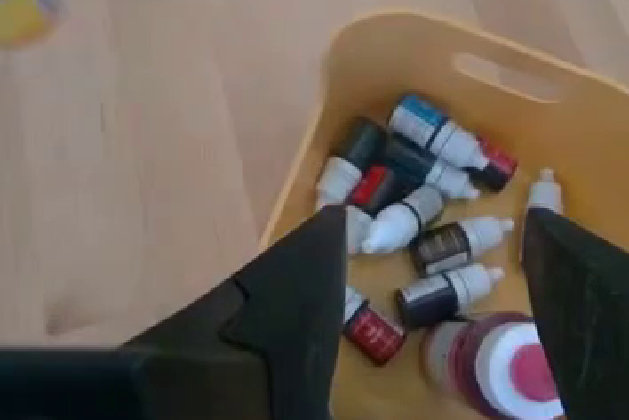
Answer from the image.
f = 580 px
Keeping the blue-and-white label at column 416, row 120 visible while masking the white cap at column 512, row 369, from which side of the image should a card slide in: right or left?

Right

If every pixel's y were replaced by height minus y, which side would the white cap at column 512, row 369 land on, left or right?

Right

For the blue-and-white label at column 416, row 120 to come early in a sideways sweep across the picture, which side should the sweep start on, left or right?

Right

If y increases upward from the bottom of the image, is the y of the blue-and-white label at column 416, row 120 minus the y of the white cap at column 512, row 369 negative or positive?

Positive

